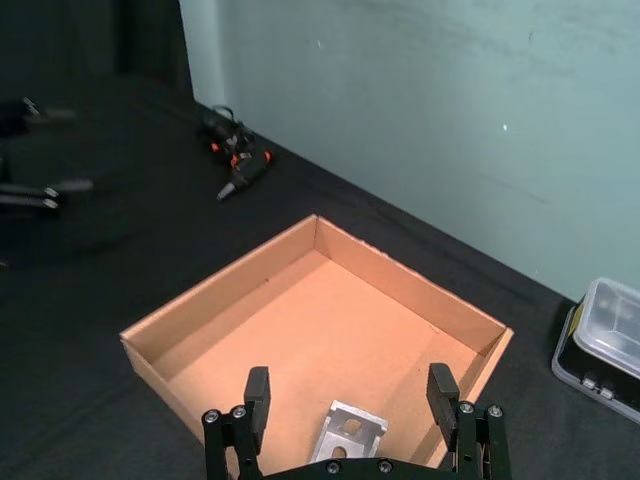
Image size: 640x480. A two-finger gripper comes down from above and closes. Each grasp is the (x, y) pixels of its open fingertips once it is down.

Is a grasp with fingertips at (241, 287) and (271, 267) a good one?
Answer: No

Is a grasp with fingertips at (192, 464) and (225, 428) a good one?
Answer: Yes

